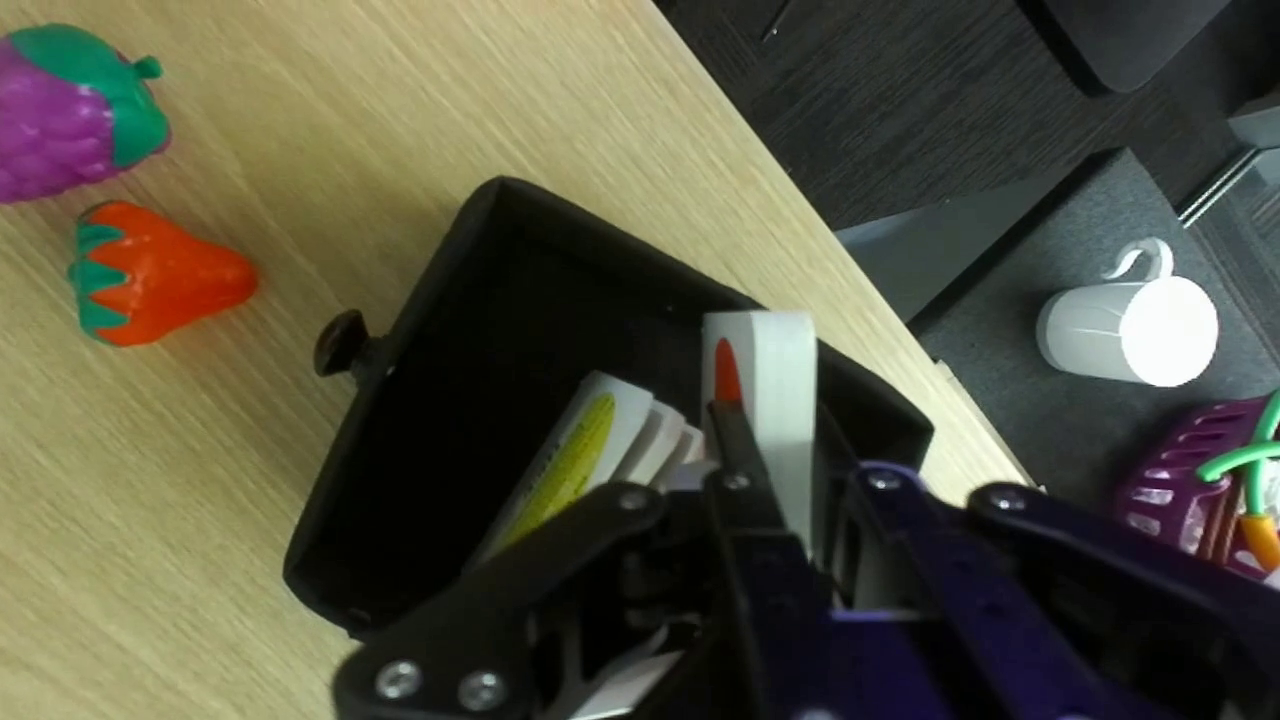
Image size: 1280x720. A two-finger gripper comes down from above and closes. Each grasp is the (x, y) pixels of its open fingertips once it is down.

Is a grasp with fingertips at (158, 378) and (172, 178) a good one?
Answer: Yes

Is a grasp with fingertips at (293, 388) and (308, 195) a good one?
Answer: No

